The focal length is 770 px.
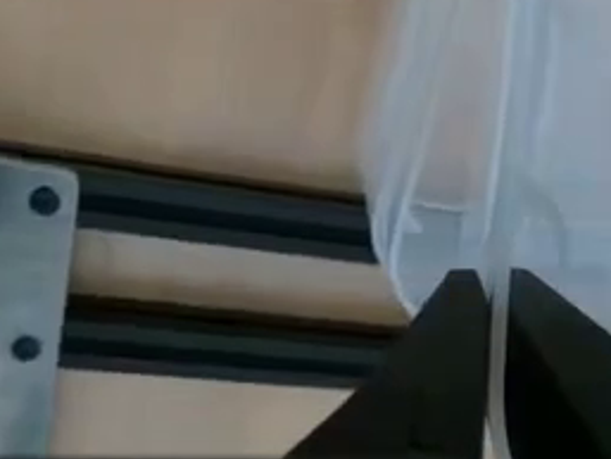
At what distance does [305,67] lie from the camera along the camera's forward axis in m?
0.276

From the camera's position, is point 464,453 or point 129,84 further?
point 129,84

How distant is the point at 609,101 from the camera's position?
277 millimetres

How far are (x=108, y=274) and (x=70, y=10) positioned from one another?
92 mm

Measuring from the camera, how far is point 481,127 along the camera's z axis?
0.927 ft

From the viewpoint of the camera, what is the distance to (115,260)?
28.7 cm

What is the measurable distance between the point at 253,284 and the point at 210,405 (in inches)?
1.99

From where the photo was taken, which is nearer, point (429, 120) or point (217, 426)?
point (429, 120)

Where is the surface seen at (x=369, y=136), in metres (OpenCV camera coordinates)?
(0.025, -0.035, 0.288)

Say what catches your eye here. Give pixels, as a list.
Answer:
- thin clear wall (495, 215)

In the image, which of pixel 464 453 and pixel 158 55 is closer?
pixel 464 453

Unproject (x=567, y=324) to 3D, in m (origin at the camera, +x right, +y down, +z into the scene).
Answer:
(0.029, 0.011, 0.084)

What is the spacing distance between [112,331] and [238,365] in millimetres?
47

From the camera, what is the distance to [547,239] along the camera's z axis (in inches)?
11.42

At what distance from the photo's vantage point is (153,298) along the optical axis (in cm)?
29.5

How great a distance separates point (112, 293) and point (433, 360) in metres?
0.232

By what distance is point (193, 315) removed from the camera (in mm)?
299

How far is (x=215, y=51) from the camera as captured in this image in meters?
0.271
